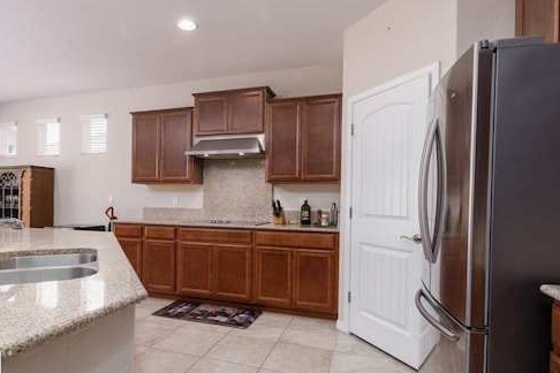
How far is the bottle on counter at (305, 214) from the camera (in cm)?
358.6
